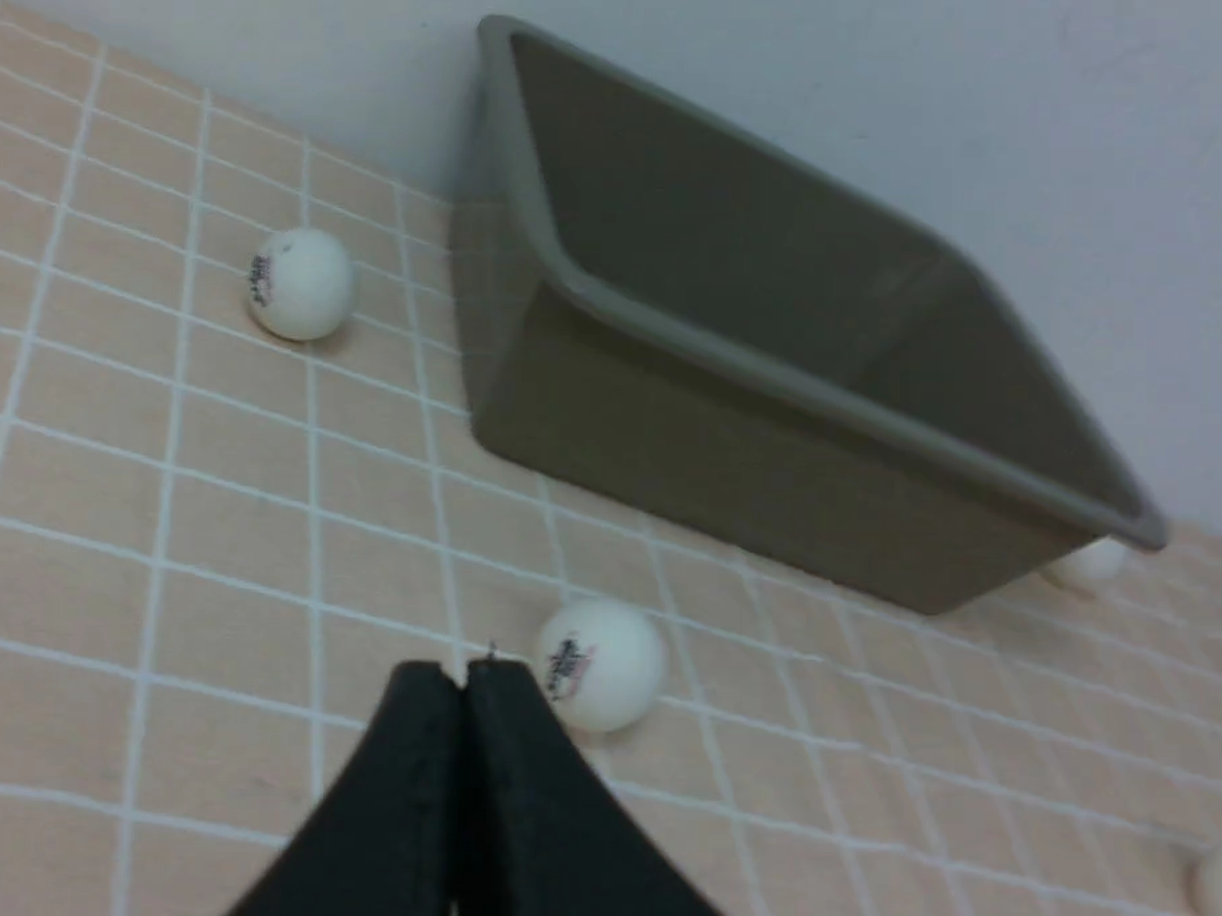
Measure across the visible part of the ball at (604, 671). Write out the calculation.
True span ≈ 3.8 cm
Edges: (571, 605), (630, 723)
Span in pixels = √((630 - 571)² + (723 - 605)²) = 132 px
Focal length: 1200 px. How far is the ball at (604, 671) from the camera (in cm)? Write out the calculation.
Distance from the camera = focal length · true span / span in pixels = 1200 · 3.8 / 132 = 34.5 cm
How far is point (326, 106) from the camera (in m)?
0.568
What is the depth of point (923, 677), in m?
0.494
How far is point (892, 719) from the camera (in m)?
0.462
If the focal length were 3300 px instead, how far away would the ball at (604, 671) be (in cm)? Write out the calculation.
Distance from the camera = focal length · true span / span in pixels = 3300 · 3.8 / 132 = 95.0 cm
